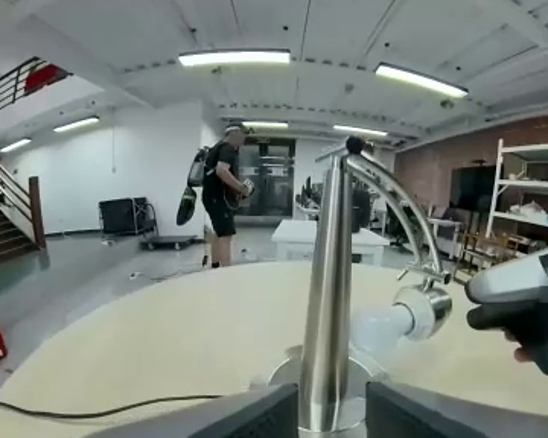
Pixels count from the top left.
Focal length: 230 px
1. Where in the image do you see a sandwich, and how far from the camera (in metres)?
I don't see a sandwich.
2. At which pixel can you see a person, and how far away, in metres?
x=223, y=195, 2.46 m
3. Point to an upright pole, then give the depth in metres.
x=329, y=288, 0.16 m
